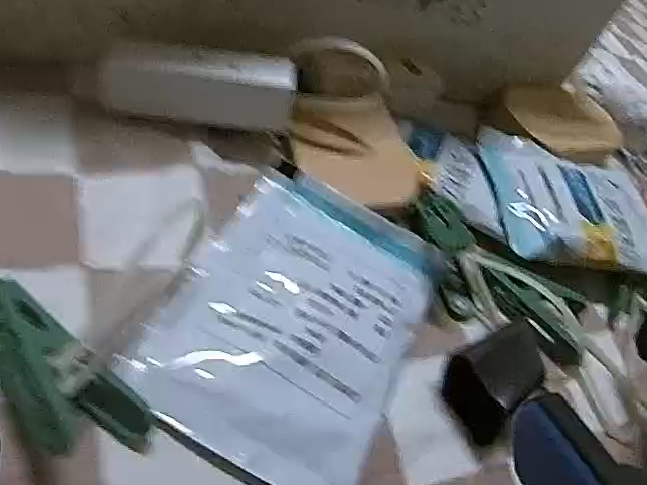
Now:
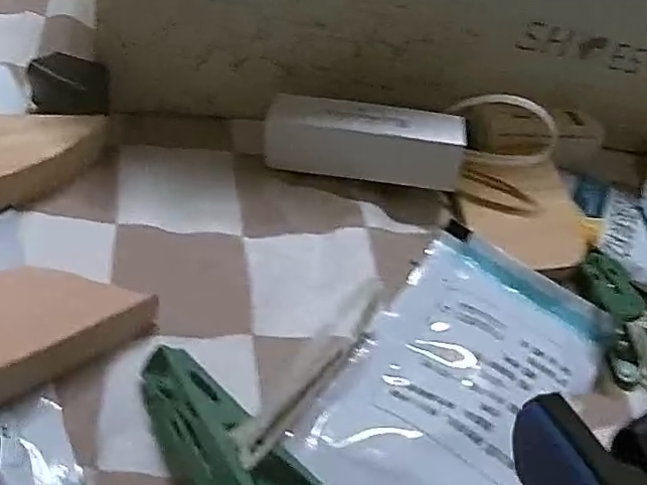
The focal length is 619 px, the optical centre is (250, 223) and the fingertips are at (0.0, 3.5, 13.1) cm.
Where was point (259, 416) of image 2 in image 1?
[87, 343]
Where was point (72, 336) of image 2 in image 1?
out of view
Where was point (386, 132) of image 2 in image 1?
[220, 76]
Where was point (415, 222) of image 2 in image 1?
[245, 161]
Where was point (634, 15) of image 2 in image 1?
out of view
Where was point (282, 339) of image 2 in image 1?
[112, 270]
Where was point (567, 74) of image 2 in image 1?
[404, 26]
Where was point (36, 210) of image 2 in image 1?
out of view
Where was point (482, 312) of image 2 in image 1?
[311, 245]
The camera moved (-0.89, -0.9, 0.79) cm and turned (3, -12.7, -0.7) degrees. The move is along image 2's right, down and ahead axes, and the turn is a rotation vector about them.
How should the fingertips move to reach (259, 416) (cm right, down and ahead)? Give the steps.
Match in image 1: (87, 343)
Lens distortion: small
With the camera's turn undone = (87, 343) rotated by (-3, 12.7, 0.7) degrees = (225, 371)
Parallax in y = 371 - 416 = -45 px
Pixels from centre = 371 - 223 = 148 px
Depth = (focal length * move down - pixels from centre * move ahead) / parallax = (619 * (-0.9) - 148 * 0.79) / (-45) = (-557.1 - 116.92) / (-45) = -674.02 / (-45) = 15.0 cm
Right of the camera = (x - centre x) * depth / focal length = (259 - 250) * 15.0 / 619 = 0.2 cm
Down from the camera = (y - centre y) * depth / focal length = (416 - 223) * 15.0 / 619 = 4.7 cm
Offset = (right, down, depth) - fingertips = (0.2, 4.7, 15.0) - (0.0, 3.5, 13.1) = (0.2, 1.2, 1.9) cm
Between the fingers? no
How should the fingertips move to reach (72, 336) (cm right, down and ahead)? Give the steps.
Match in image 1: out of view, so can't triangulate
Depth by eye ~ 13.2 cm
Right of the camera ~ -4.0 cm
Down from the camera ~ 2.5 cm
Offset = (right, down, depth) - fingertips = (-4.0, 2.5, 13.2) - (0.0, 3.5, 13.1) = (-4.0, -1.0, 0.1) cm
Between the fingers? maybe
